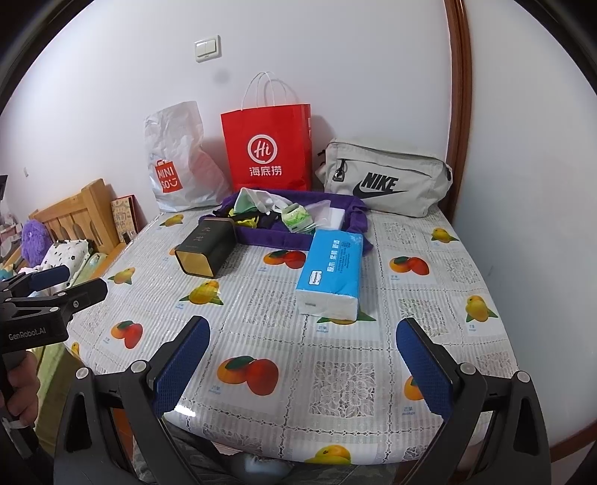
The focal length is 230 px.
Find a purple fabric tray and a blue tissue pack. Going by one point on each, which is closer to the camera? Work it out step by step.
Purple fabric tray: pixel (278, 236), depth ≈ 46.4 cm
Blue tissue pack: pixel (328, 282), depth ≈ 31.7 cm
Depths: 31.7 < 46.4
Closer: blue tissue pack
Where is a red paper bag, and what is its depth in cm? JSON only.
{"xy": [268, 140], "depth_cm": 55.3}
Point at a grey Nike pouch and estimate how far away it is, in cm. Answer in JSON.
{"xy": [396, 179], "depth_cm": 53.5}
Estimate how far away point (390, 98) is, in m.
0.556
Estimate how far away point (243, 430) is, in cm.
20.4
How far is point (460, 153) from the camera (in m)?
0.577
